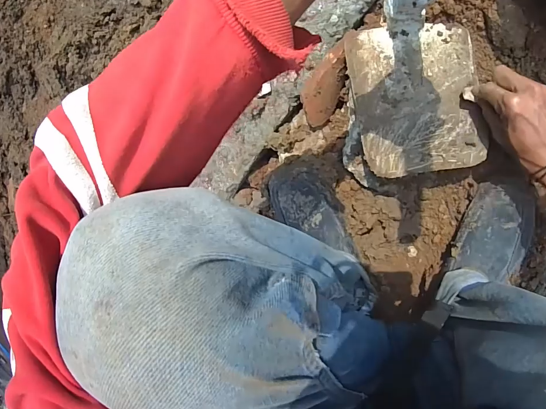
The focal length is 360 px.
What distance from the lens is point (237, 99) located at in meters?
0.193

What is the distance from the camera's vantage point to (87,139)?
0.528 ft

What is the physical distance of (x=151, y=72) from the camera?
6.41 inches

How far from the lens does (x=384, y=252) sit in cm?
54.4

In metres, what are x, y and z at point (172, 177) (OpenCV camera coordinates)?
(-0.059, -0.014, 0.203)

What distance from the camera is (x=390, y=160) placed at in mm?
394

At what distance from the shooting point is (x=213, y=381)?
0.114 meters

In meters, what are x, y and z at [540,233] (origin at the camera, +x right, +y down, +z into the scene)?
(0.395, 0.059, 0.433)

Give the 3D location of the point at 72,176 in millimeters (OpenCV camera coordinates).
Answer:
(-102, -10, 161)

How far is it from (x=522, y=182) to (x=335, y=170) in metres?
0.256

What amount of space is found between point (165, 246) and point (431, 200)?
42.5 cm

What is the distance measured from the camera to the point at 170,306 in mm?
112

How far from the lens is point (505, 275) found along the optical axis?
0.421 meters

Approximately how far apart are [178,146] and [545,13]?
0.473 m

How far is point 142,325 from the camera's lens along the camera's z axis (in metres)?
0.107
